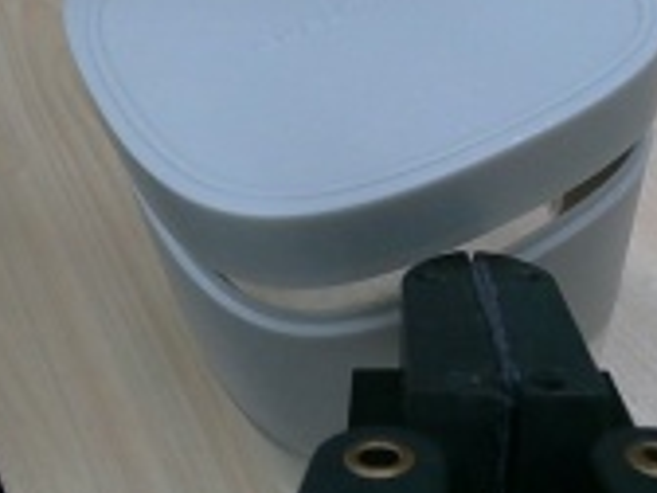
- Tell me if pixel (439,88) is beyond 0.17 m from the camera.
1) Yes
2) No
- 2) No
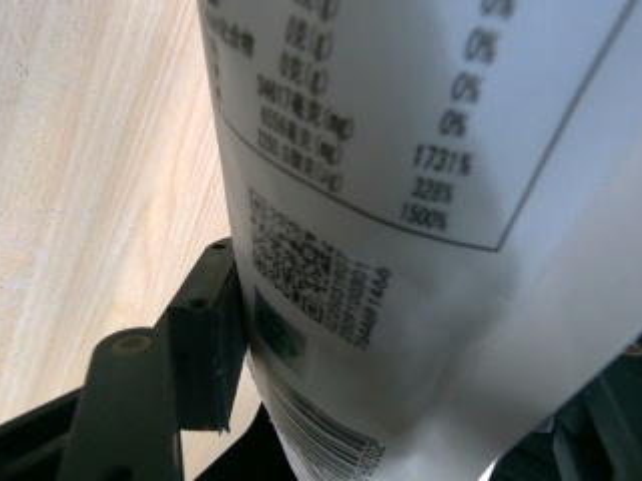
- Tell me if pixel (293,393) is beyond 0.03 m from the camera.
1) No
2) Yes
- 2) Yes
